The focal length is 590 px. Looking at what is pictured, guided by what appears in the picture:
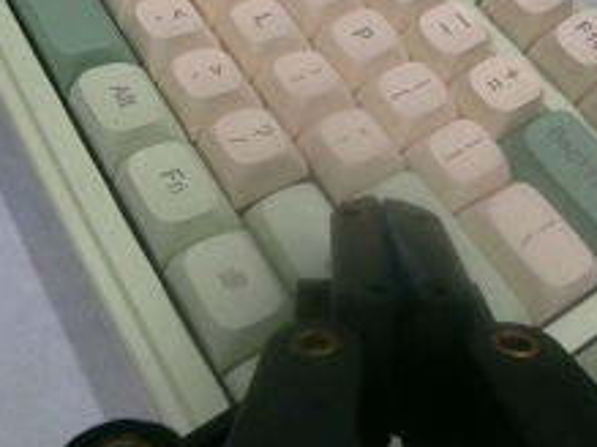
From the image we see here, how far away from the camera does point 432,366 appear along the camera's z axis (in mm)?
76

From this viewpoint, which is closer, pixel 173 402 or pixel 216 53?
pixel 173 402

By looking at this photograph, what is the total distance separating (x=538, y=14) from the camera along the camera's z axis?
14.1cm

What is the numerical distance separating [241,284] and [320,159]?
0.108 feet

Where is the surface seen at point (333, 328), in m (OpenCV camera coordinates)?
(0.005, 0.013, 0.074)

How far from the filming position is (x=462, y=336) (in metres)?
0.076

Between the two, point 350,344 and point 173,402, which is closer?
point 350,344

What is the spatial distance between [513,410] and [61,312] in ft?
0.326

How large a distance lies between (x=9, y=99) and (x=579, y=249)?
4.83 inches

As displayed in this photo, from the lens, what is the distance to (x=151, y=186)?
113 millimetres

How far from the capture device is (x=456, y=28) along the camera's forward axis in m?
0.138

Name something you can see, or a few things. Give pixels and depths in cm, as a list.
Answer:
- Backspace key [582, 186]: 11.8 cm

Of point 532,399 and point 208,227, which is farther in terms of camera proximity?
point 208,227

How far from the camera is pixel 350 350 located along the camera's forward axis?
0.070m

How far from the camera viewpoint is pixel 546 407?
2.37 inches

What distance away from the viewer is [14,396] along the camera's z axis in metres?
0.118

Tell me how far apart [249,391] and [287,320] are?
36 mm

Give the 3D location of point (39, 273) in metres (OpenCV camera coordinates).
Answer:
(-0.056, 0.011, 0.132)
